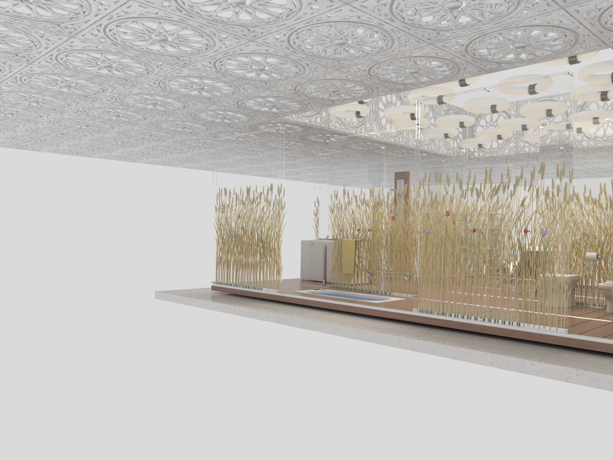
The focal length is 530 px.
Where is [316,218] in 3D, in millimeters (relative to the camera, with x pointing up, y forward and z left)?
(246, 11198, -221)

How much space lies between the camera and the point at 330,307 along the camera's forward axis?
751cm

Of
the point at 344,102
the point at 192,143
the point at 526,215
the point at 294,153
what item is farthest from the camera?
the point at 294,153

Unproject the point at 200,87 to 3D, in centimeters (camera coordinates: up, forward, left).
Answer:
(183, 683, 136)

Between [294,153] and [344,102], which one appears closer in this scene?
[344,102]

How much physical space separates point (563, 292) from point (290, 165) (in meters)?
10.0

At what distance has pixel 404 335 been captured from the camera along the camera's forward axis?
588 centimetres

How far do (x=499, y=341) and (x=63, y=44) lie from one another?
215 inches

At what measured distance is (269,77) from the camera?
20.7 ft

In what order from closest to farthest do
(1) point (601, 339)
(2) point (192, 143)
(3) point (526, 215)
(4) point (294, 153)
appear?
(1) point (601, 339) → (3) point (526, 215) → (2) point (192, 143) → (4) point (294, 153)

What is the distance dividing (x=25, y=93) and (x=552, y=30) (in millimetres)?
6594

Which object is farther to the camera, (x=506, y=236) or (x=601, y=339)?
(x=506, y=236)

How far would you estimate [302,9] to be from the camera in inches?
172

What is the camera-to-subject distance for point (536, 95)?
549 cm

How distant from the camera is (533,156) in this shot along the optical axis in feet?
18.0

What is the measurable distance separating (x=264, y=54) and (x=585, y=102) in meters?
8.40

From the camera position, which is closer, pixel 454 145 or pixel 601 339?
pixel 601 339

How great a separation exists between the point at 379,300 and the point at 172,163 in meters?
8.99

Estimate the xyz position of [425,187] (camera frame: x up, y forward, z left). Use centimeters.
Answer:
(51, 642, -144)

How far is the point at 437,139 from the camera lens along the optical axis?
632 centimetres

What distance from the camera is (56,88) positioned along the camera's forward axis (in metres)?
7.03

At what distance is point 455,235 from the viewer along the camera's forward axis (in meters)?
6.13

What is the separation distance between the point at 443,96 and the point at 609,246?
3234mm
